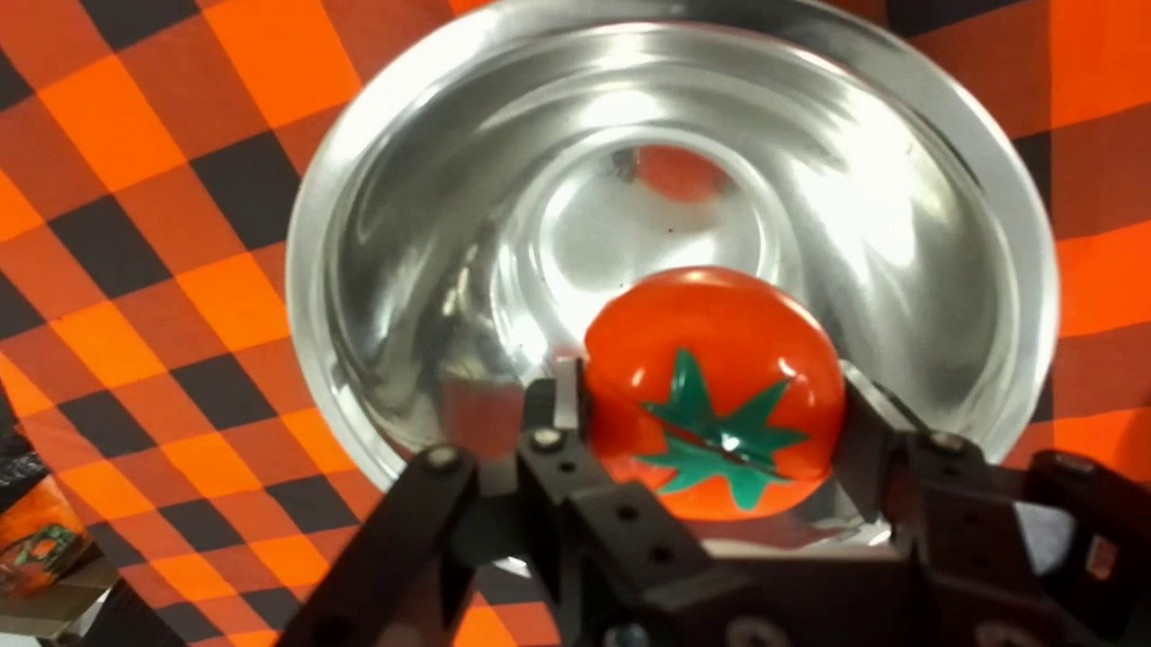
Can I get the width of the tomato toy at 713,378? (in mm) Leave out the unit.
54
